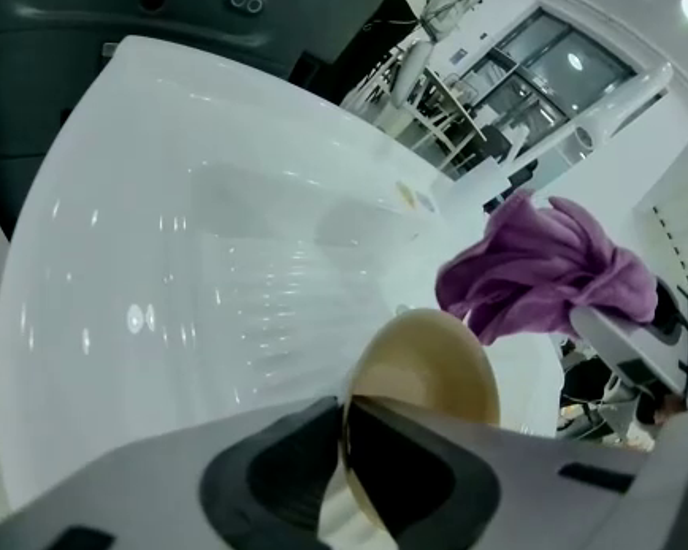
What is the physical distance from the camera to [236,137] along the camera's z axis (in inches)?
5.52

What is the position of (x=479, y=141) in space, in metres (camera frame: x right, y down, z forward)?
(1.404, -1.388, 2.117)

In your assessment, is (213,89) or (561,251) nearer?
(561,251)

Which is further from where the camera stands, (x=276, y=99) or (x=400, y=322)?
(x=276, y=99)

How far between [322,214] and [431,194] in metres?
0.235

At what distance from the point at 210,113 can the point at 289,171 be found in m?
0.069

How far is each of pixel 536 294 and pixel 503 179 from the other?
10.75 inches

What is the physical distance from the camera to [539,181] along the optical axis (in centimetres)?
332.9

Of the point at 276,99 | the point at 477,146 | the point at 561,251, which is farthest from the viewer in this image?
the point at 477,146

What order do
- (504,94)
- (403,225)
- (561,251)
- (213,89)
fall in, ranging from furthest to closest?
(504,94) > (403,225) > (213,89) > (561,251)

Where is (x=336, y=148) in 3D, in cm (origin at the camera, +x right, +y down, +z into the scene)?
(-0.7, -12.2, 21.5)

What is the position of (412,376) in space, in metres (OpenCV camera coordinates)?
(0.041, 0.061, 0.134)

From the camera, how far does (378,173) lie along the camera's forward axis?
259 millimetres

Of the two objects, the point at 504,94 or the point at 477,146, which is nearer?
the point at 477,146

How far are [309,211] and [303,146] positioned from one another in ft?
0.184

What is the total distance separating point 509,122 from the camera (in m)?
3.630

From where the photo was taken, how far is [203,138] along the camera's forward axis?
0.121 m

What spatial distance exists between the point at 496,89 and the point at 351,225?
5.926 m

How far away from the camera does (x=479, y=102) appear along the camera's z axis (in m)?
3.944

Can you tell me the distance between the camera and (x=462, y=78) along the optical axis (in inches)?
157.13

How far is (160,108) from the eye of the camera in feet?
0.336

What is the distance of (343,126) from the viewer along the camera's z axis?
22.8 cm
